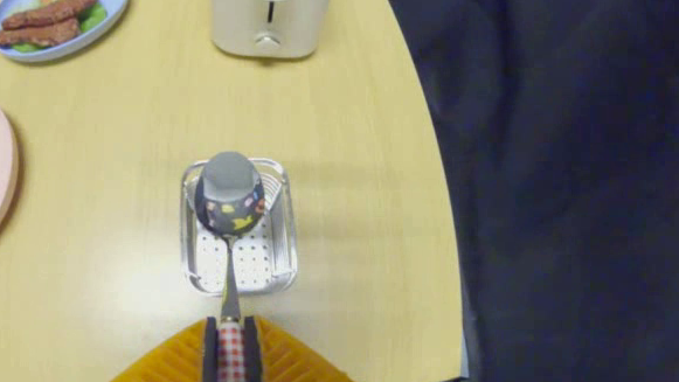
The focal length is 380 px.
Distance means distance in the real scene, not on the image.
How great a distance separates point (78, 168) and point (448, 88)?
3.148ft

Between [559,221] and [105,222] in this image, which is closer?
[105,222]

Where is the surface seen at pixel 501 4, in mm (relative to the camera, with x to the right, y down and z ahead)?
(419, -476, 724)

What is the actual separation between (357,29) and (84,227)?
446mm

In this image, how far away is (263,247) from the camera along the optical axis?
30.8 cm

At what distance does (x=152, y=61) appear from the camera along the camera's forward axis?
378 millimetres

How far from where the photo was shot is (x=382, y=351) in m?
0.347

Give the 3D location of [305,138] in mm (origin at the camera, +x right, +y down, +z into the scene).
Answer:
(-36, -65, 403)

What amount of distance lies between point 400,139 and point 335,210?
0.427 ft

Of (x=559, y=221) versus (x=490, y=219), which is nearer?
(x=559, y=221)

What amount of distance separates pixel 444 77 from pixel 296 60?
0.706 metres

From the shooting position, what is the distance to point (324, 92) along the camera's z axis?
0.431 metres

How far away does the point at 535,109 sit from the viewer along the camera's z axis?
2.461ft

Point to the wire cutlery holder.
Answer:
[243,233]

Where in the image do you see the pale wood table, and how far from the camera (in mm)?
[117, 116], 344 mm

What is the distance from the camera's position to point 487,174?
945 mm

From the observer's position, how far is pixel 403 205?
0.410m

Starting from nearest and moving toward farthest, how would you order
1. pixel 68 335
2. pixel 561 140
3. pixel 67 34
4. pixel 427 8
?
pixel 68 335 → pixel 67 34 → pixel 561 140 → pixel 427 8

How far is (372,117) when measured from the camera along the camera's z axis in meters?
0.437
